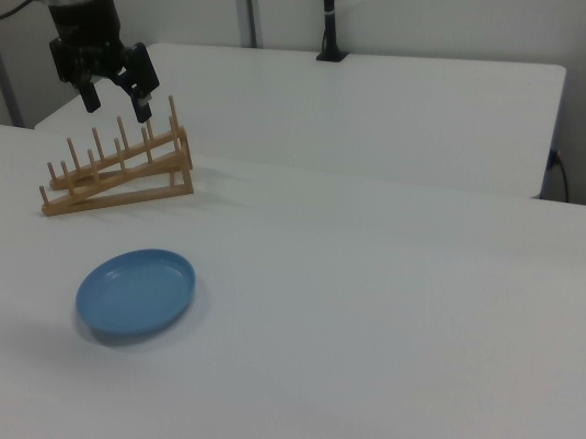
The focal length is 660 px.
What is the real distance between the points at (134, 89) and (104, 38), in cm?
7.1
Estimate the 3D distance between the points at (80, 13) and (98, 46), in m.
0.053
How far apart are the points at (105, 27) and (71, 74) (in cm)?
12.4
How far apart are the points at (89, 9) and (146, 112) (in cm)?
14.5
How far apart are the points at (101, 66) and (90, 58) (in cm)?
2.6
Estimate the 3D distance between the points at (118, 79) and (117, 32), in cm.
5.6
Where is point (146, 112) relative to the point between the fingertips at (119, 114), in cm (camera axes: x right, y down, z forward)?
4.0, 0.2, -4.1
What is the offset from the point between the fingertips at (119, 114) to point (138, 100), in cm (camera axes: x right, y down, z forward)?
3.2, -1.2, -5.1
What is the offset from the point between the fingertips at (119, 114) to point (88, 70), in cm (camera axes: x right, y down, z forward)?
-3.4, -5.1, -3.9
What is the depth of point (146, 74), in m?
0.818
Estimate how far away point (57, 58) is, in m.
0.862
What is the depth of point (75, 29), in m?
0.772
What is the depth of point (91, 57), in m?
0.824
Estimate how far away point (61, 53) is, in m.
0.855
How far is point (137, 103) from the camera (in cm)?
83.6
